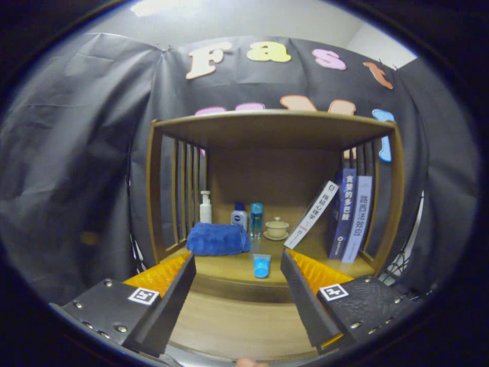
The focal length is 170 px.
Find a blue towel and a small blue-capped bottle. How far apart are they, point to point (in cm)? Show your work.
Blue towel: pixel (215, 240), depth: about 40.7 cm
Small blue-capped bottle: pixel (256, 207), depth: about 53.6 cm
Gap in the image plane: about 14.3 cm
Depth gap = 53.6 - 40.7 = 12.9 cm
Distance = sqrt(gap in the image plane^2 + depth gap^2) = sqrt(14.3^2 + 12.9^2) = 19.3 cm
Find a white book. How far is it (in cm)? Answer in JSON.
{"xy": [317, 207], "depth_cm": 41.4}
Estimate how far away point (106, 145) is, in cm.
50.9
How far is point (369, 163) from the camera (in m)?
0.351
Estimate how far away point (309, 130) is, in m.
0.356
